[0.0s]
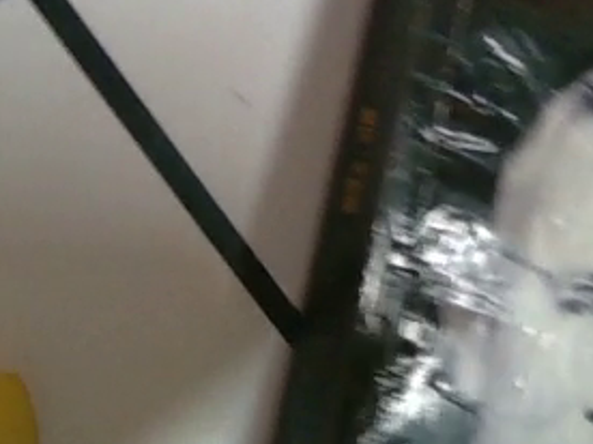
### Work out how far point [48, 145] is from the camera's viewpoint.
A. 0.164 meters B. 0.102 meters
B

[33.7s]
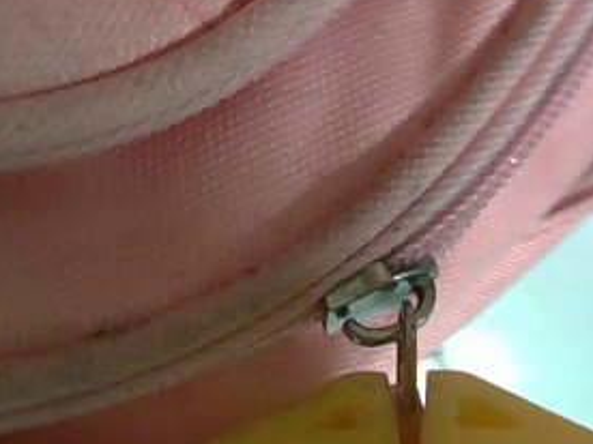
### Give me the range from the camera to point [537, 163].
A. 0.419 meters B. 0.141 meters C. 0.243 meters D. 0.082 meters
B

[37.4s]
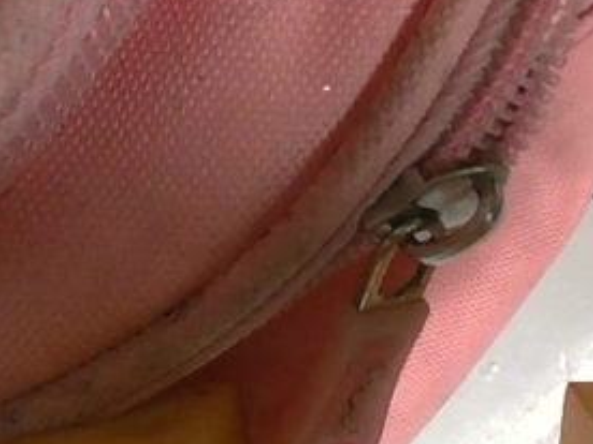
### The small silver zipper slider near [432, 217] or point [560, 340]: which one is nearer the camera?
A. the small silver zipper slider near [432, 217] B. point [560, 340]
A

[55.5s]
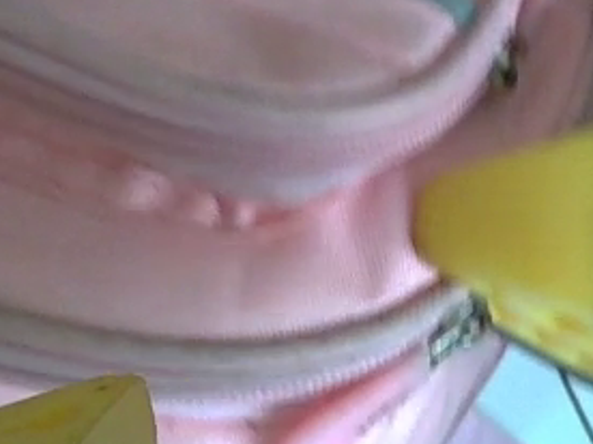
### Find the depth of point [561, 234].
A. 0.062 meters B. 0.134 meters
B

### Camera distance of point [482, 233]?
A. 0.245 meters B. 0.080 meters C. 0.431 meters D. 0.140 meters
D

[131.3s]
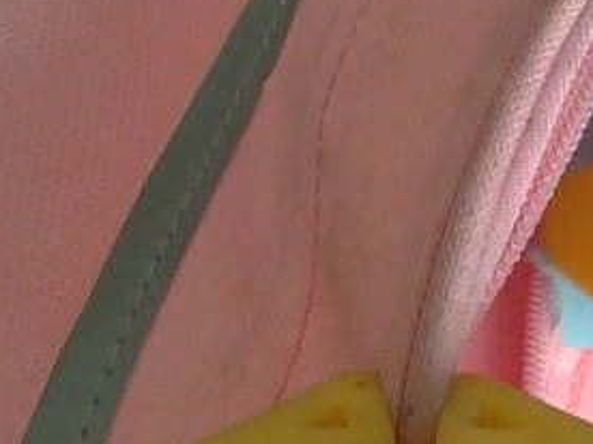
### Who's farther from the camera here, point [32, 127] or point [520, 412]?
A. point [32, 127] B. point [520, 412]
A

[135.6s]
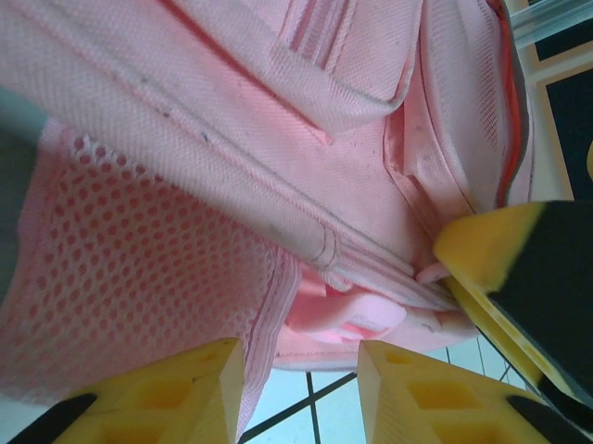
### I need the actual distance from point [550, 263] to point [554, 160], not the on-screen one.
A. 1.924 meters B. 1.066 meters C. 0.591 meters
C

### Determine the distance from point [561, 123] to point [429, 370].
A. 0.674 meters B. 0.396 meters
A

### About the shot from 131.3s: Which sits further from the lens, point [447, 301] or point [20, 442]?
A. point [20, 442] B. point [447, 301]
A

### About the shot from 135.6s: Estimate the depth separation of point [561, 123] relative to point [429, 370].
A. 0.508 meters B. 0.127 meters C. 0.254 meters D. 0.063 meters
A

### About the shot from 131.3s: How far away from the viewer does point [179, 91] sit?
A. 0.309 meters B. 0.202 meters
B

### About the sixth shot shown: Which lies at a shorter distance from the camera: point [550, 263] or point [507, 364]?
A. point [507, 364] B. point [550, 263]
B

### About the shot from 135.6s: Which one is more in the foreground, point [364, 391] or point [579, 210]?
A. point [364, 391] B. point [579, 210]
A

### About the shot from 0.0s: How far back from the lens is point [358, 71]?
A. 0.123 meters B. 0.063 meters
A

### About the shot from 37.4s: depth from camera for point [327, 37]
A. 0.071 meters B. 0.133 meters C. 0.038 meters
A

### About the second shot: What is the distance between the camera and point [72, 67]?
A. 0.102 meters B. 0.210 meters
A

